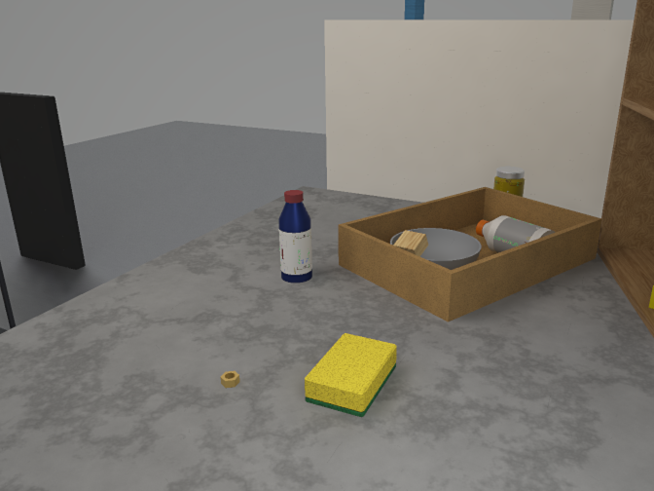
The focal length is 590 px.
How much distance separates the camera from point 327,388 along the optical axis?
2.112 feet

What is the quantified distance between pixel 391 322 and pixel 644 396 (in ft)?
1.07

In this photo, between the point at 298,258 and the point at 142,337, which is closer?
the point at 142,337

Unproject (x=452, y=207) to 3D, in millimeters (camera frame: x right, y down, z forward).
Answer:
(246, -74, 1149)

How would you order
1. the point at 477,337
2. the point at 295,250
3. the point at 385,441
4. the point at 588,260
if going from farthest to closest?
the point at 588,260 → the point at 295,250 → the point at 477,337 → the point at 385,441

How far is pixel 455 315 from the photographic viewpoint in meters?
0.84

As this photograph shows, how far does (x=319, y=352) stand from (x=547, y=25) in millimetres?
923

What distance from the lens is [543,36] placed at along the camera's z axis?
126.5cm

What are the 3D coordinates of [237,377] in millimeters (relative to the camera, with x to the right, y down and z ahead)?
(-105, 156, 698)

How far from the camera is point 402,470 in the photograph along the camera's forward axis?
1.848 feet

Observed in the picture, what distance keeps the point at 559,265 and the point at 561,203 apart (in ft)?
1.47

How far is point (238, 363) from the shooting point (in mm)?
742

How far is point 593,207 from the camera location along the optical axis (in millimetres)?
1332

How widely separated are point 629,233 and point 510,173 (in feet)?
0.83

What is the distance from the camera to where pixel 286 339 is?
2.608 ft

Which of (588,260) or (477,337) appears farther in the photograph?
(588,260)

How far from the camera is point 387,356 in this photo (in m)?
0.69
